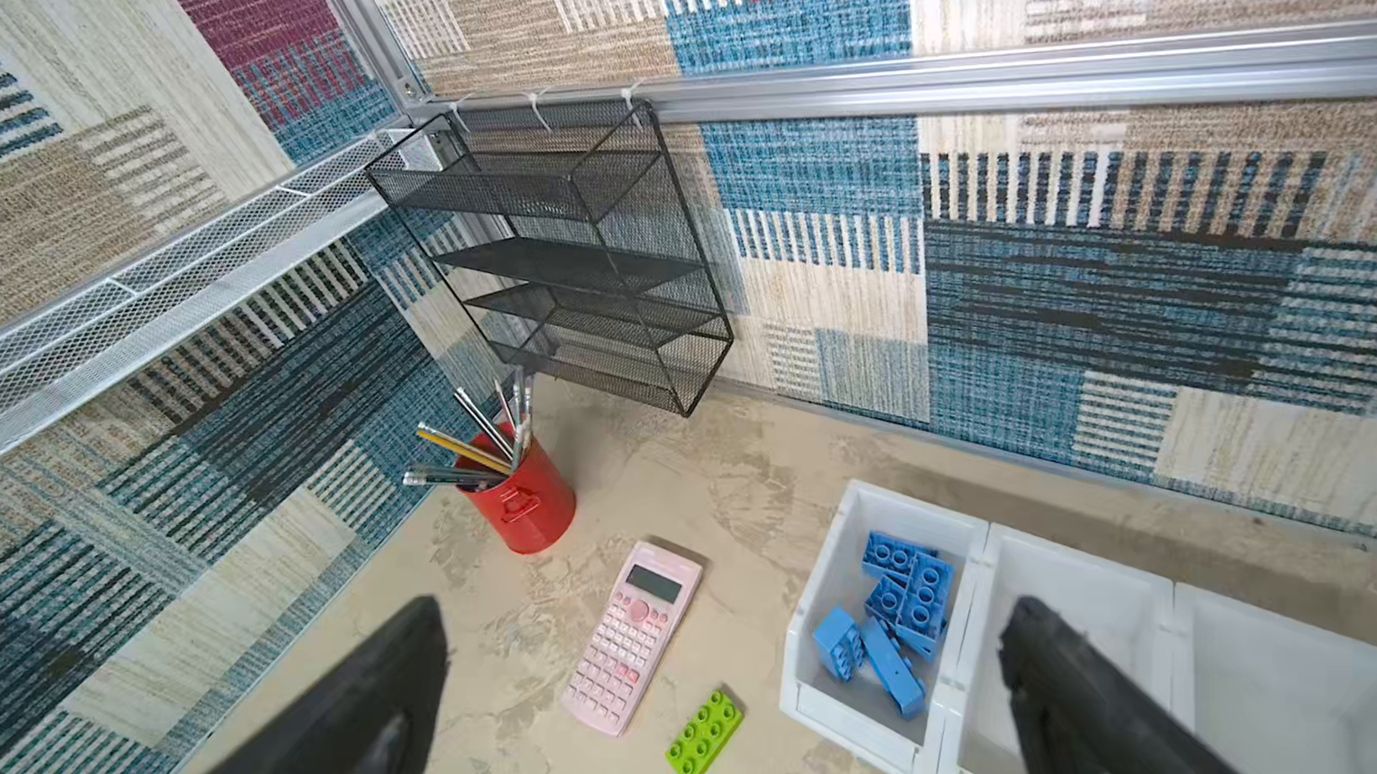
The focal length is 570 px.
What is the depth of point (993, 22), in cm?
38.6
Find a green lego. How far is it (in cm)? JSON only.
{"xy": [704, 727], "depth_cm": 47.4}
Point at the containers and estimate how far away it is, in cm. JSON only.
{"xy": [853, 721], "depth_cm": 42.3}
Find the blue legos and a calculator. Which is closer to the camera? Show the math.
Blue legos: pixel (897, 620), depth: about 45.7 cm
Calculator: pixel (631, 637), depth: about 54.1 cm
Depths: 45.7 < 54.1
Closer: blue legos
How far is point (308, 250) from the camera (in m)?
0.58
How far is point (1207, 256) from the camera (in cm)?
41.6
